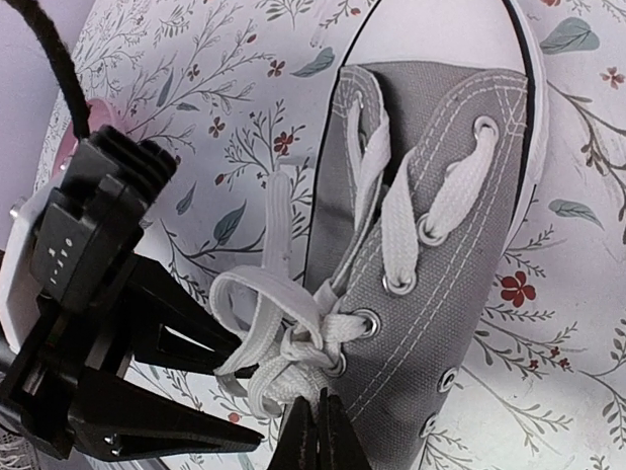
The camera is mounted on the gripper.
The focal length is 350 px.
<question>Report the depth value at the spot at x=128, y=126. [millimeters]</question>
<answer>approx. 275 mm</answer>
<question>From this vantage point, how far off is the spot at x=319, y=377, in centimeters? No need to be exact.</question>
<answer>approx. 10 cm</answer>
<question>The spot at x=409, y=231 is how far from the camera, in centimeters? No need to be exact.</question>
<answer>approx. 9 cm</answer>
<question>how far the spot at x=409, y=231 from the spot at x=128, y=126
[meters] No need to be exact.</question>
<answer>approx. 0.29 m</answer>
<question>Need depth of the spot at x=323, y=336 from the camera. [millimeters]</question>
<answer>approx. 96 mm</answer>
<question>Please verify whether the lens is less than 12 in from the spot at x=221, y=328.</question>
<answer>yes</answer>
